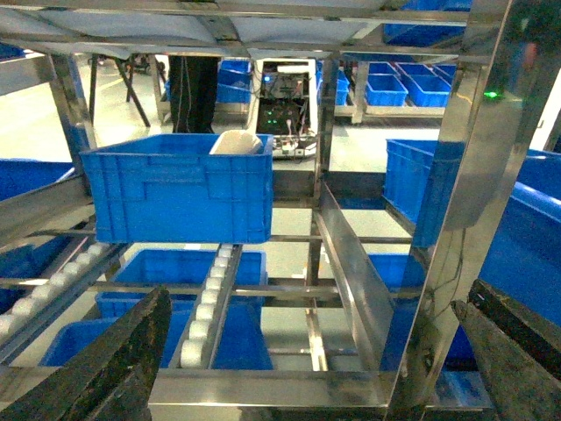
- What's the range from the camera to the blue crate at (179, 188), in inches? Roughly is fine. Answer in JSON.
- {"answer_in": 24}
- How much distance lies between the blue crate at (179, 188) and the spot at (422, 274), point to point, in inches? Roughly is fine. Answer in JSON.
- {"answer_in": 18}
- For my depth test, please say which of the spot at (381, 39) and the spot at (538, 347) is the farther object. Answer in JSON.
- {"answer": "spot at (381, 39)"}
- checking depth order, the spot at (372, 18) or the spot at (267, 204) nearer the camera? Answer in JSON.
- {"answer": "spot at (372, 18)"}
